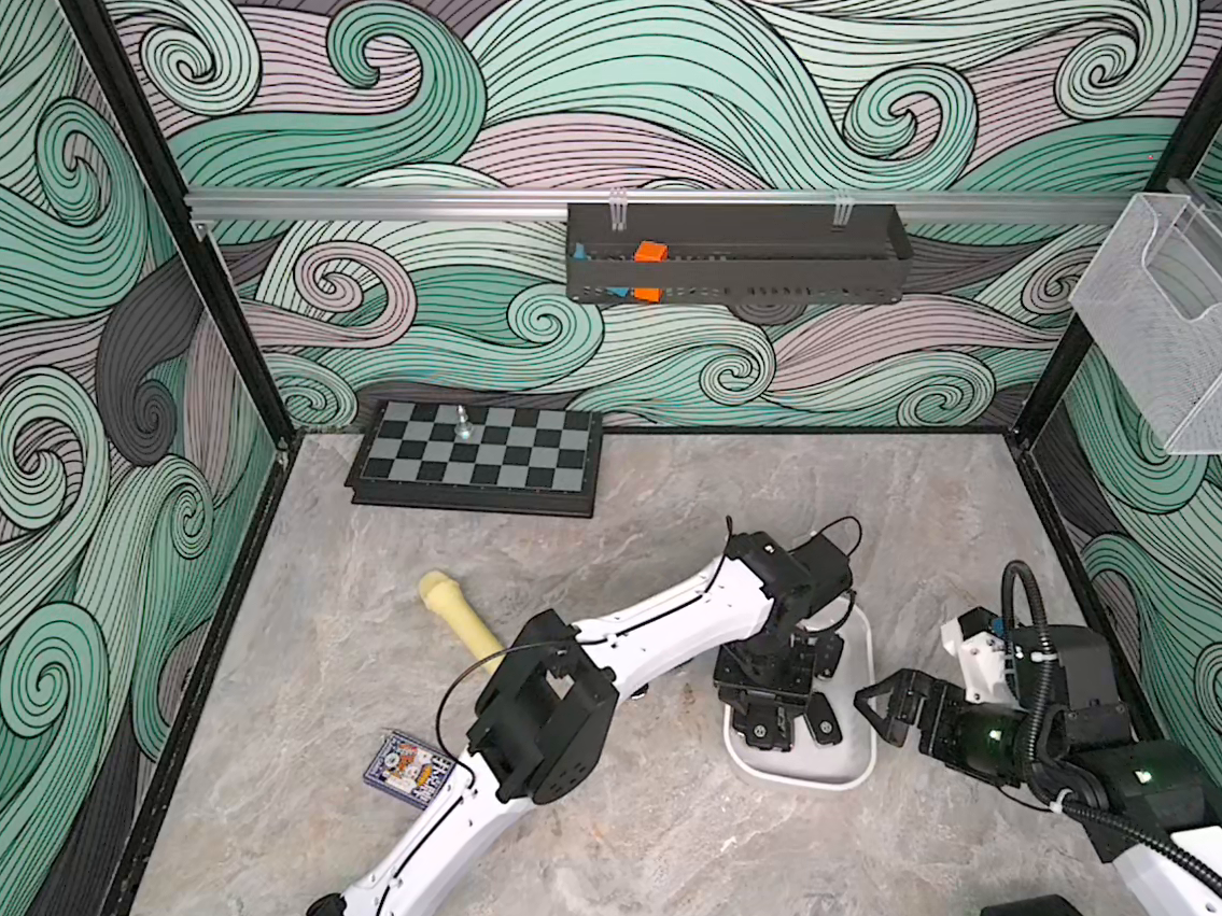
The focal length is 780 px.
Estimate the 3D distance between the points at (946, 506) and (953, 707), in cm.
54.2
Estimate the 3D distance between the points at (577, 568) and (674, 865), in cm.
39.7
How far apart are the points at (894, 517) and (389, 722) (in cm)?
73.6
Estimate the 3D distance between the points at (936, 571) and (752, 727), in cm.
38.3
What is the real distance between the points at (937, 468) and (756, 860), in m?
0.657
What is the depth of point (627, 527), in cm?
111.8
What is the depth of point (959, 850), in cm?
83.8
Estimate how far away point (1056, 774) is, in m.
0.543
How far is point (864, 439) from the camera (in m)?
1.229
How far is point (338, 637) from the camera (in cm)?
100.5
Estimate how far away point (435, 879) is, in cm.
61.9
